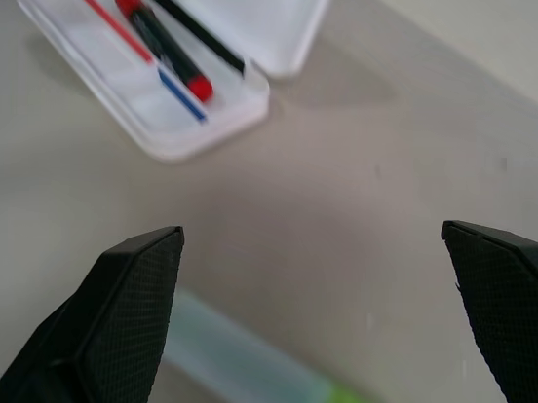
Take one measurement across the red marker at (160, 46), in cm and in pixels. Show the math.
Real size ~ 1.6 cm
Edges: (153, 52), (172, 37)
Apparent size = sqrt((172 - 153)**2 + (52 - 37)**2) = 24 px
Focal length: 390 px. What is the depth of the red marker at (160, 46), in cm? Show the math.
Depth = focal length * real size / apparent size = 390 * 1.6 / 24 = 26.0 cm
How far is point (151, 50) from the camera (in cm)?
25.9
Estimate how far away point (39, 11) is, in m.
0.26
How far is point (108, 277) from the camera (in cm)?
6.8
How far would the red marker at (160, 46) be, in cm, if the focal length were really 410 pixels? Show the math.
Depth = focal length * real size / apparent size = 410 * 1.6 / 24 = 27.3 cm
